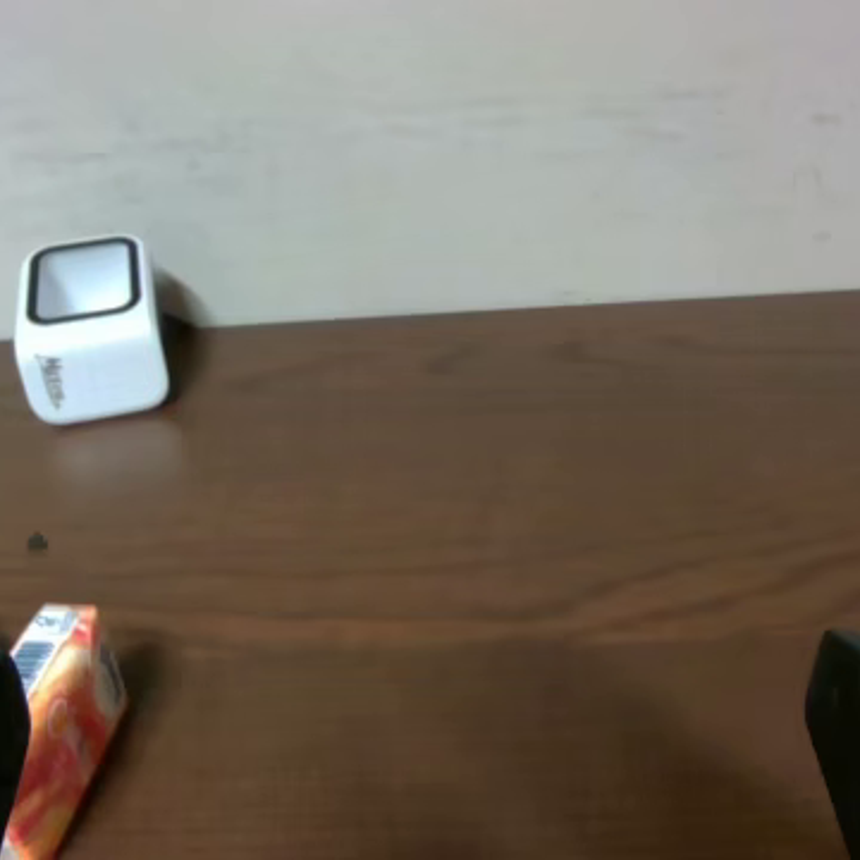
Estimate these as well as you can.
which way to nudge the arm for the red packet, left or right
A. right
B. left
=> B
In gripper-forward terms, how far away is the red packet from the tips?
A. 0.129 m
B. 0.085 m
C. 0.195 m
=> A
